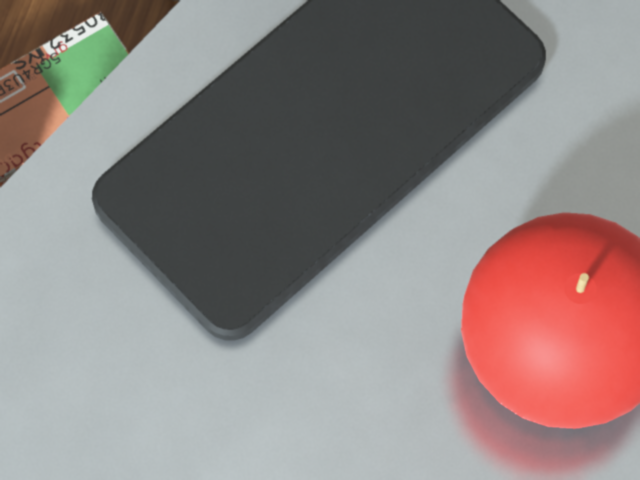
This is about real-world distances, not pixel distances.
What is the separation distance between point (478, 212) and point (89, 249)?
12.7cm

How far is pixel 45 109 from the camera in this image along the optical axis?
1353 millimetres

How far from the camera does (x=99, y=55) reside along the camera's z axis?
4.481ft

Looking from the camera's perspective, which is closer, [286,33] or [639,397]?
[639,397]

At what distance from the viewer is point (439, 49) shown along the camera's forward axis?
73.7 centimetres

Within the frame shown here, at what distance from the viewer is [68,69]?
136.3 centimetres

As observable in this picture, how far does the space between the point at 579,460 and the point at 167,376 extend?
133mm

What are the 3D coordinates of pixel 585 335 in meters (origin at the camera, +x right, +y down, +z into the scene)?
(0.078, 0.028, 0.651)

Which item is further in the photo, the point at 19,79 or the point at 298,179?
the point at 19,79

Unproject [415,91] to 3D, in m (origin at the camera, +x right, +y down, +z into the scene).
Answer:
(0.031, -0.049, 0.732)

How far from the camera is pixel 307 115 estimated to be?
0.729 m

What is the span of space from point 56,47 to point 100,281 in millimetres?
669

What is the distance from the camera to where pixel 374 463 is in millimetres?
698

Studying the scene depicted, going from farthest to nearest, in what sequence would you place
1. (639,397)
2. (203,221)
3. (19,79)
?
(19,79) > (203,221) > (639,397)

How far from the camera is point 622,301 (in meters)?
0.654

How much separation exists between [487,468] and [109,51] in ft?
2.356

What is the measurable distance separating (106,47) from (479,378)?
0.730m

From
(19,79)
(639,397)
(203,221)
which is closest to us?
(639,397)

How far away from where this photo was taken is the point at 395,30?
74.0 centimetres

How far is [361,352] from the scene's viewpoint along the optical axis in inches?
27.97

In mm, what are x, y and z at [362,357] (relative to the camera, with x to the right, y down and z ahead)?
(14, 37, 710)

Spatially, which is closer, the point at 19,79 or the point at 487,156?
the point at 487,156

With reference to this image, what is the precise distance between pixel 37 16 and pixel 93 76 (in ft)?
0.385
